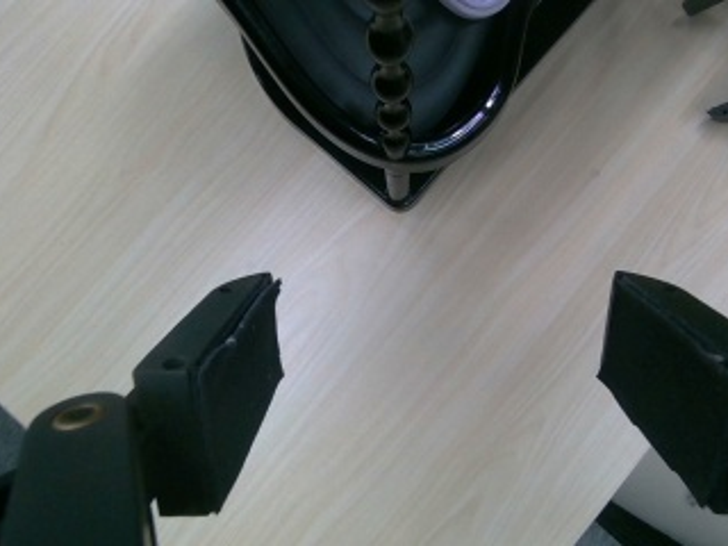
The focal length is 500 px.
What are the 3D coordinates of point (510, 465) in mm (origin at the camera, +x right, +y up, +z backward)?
(104, -136, -342)

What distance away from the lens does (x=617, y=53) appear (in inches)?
14.08

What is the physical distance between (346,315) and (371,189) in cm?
9.1

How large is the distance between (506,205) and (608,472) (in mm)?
202

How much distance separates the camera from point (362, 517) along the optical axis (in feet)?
1.141

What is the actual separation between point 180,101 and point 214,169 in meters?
0.059

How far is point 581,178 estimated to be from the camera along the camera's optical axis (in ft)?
1.156

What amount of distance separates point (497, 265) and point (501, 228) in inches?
1.06

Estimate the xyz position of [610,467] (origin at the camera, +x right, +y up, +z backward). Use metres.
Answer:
(0.174, -0.137, -0.335)

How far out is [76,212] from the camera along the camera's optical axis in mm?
376

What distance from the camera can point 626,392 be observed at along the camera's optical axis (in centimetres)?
8.9

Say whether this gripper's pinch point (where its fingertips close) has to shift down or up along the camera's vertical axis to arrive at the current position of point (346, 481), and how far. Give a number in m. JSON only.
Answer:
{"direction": "down", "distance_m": 0.140}

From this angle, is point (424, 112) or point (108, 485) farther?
point (424, 112)

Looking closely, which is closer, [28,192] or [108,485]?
[108,485]

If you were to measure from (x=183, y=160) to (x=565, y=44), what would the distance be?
0.299 meters

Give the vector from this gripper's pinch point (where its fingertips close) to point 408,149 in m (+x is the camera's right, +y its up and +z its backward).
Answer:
(0.006, 0.070, -0.136)

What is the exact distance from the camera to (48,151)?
14.99 inches

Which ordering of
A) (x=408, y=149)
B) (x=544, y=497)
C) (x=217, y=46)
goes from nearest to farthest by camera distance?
1. (x=408, y=149)
2. (x=544, y=497)
3. (x=217, y=46)

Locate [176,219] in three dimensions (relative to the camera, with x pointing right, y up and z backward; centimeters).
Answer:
(-13.7, 3.9, -37.0)

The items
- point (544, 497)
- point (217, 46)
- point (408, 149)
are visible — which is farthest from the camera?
point (217, 46)

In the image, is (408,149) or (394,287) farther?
(394,287)

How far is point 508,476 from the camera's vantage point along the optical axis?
34.1 centimetres

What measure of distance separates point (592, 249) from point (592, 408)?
0.373 feet

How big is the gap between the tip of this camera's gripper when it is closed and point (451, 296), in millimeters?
245

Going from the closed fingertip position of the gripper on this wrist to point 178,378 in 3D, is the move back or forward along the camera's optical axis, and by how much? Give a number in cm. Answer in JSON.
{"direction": "back", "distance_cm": 4.6}

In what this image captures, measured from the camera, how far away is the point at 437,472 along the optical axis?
346mm

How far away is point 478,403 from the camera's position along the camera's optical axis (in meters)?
0.346
